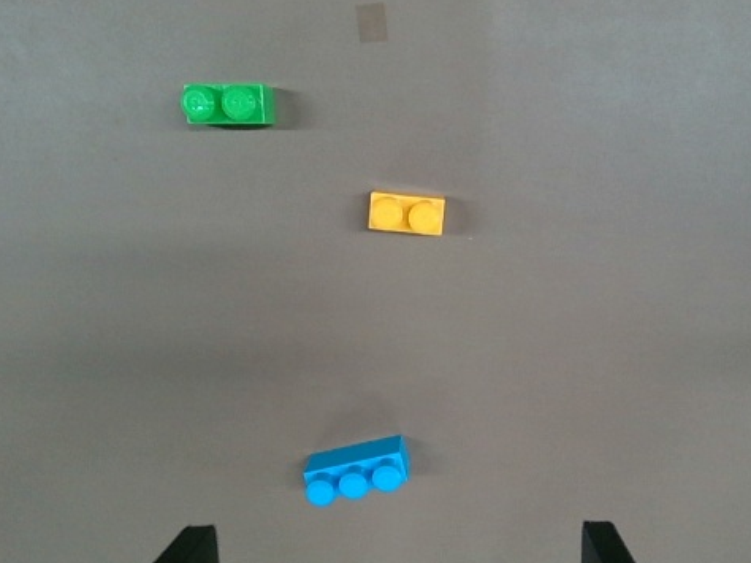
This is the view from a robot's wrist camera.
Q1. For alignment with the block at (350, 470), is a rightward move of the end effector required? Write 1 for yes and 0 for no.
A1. 0

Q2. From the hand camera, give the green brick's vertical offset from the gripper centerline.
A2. Shift 18.8 cm up to line up.

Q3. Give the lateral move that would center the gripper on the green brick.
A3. Something like 17.4 cm to the left.

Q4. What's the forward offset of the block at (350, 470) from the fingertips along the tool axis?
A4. The block at (350, 470) is 39.8 cm ahead.

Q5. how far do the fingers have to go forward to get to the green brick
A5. Still 33.0 cm.

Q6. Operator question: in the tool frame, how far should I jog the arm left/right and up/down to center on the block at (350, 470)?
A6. It's 7.6 cm to the left and 13.0 cm down.

